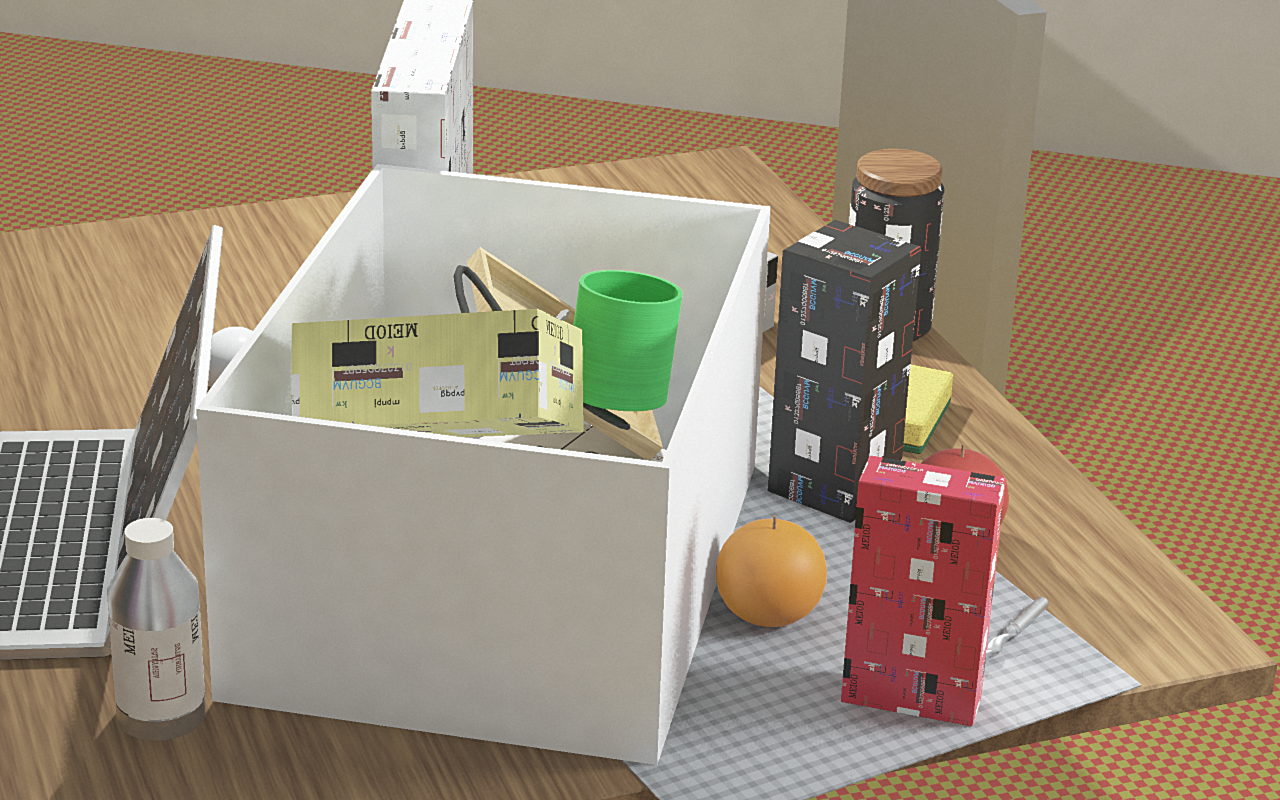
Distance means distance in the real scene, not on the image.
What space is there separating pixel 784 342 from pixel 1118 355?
2137mm

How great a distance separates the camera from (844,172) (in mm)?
3818

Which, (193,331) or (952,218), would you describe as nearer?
(193,331)

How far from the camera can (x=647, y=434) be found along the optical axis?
6.174ft

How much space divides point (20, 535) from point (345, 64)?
10.219 feet

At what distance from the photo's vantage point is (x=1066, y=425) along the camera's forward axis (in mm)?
3774

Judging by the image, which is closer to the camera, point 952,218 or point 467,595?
point 467,595

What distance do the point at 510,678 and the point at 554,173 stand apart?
3.077 feet

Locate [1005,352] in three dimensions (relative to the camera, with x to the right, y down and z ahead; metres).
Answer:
(0.488, -0.063, 3.489)

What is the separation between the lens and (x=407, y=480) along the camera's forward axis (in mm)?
1620

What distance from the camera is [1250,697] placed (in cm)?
182.0

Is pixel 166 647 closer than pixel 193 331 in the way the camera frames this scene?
Yes

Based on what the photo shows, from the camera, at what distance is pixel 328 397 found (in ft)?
5.517

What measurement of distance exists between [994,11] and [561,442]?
1.595 m

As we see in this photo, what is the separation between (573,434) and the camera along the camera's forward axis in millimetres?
1902

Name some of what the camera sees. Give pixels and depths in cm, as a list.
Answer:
- bottle [155,637]: 165.5 cm
- box [921,589]: 169.4 cm

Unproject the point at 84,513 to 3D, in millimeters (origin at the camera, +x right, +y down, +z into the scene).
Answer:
(-406, 83, 1914)

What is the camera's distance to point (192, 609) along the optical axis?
1.665 meters
